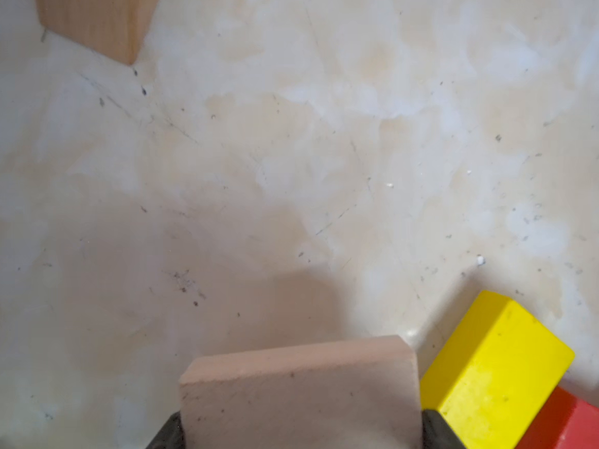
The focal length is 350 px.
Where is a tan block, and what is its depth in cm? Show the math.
Location: (306, 414)
Endpoints: (183, 429), (419, 401)
Apparent size = sqrt((419 - 183)^2 + (429 - 401)^2) = 238 px
True size ≈ 5.8 cm
Distance from the camera = focal length * true size / apparent size = 350 * 5.8 / 238 = 8.5 cm
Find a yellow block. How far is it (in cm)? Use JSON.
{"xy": [495, 372], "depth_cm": 10.6}
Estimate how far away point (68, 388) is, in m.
0.106
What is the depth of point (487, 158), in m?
0.118
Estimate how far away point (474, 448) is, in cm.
10.7
